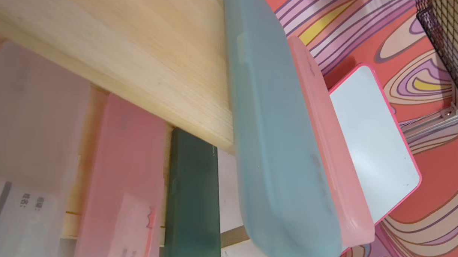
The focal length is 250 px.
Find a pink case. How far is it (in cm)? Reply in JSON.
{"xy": [118, 239], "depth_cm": 23.7}
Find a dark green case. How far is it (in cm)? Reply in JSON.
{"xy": [191, 254], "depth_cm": 28.9}
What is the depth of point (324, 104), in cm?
26.2
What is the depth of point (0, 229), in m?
0.176
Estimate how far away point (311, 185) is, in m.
0.138
